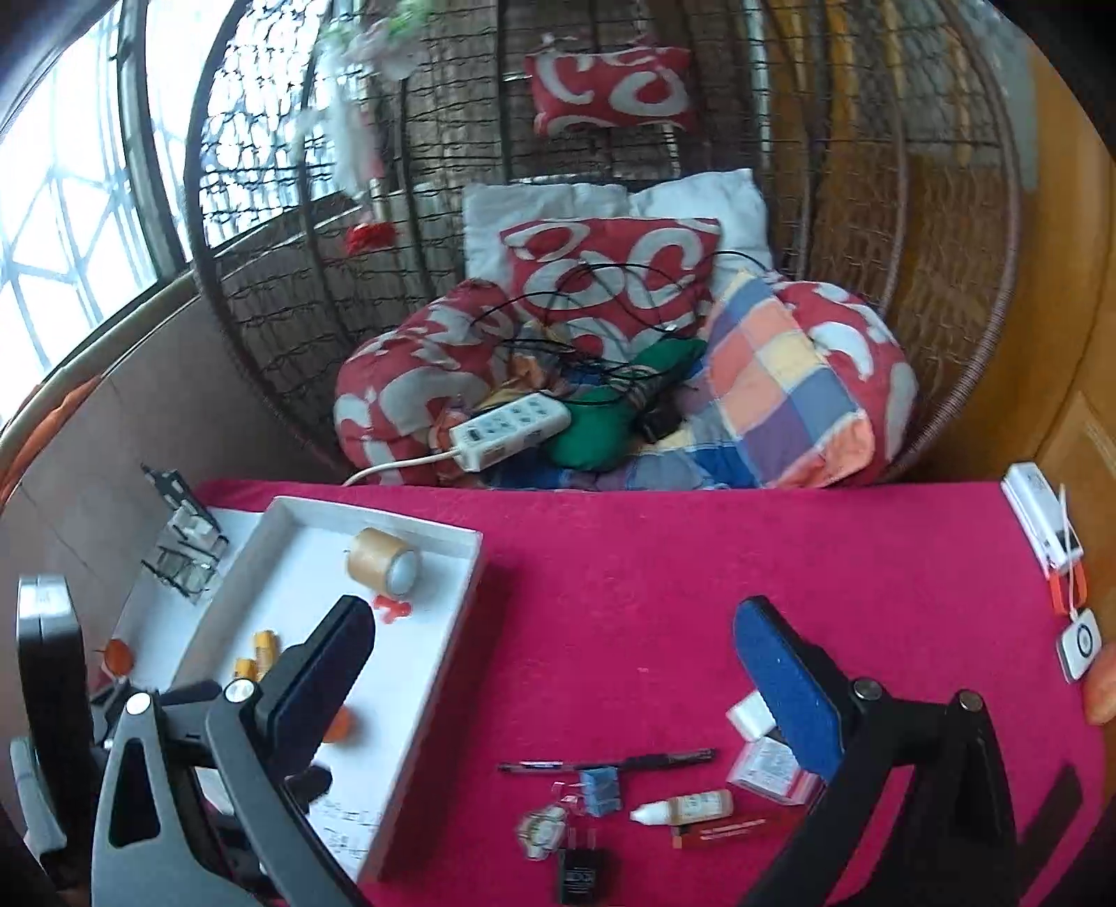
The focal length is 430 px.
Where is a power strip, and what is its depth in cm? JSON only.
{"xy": [508, 430], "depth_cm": 45.7}
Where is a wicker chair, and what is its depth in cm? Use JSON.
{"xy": [871, 231], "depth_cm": 43.6}
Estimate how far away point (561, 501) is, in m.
0.409
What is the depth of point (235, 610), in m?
0.331
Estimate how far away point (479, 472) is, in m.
0.479
